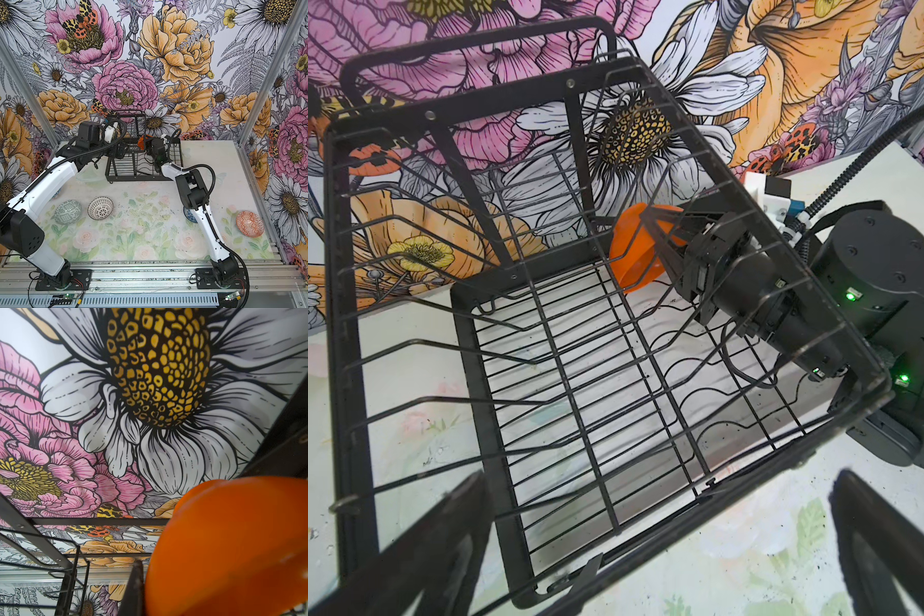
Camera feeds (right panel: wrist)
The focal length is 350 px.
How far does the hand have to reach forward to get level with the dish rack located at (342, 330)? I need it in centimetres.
Roughly 6.3 cm ahead of the tips.

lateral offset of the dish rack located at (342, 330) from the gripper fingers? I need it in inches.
For the dish rack located at (342, 330): 5.2 in left.

